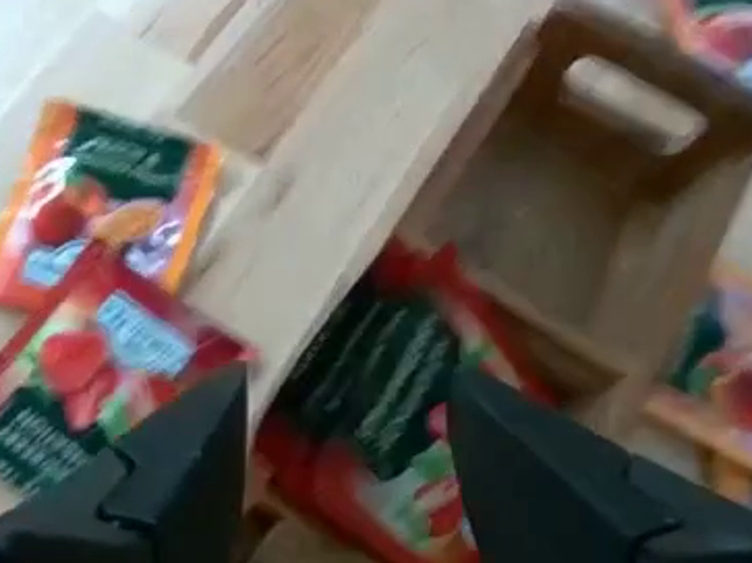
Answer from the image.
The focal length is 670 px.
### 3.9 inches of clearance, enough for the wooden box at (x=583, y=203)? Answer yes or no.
Yes.

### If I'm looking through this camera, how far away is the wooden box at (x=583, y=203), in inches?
8.8

